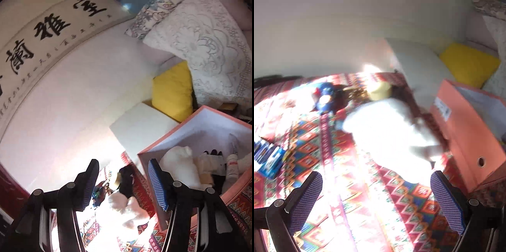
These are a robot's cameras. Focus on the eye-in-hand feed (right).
### In this picture, how far from the camera is the patterned tablecloth at (343,194)?
18.0 cm

### In this picture, how far from the camera is the surface at (337,168)?
21.5 cm

### In this picture, how far from the camera is the blue toy at (326,97)?
30.9 cm

### In this picture, how far from the camera is the surface at (371,71)?
52.2 cm

### In this picture, how far from the camera is the white fluffy toy at (387,133)?
23.3 cm

### In this picture, how far from the camera is the surface at (345,147)?
25.1 cm

### In three-dimensional space, how far apart are the patterned tablecloth at (343,194) and the white fluffy toy at (387,133)?
14.0 cm

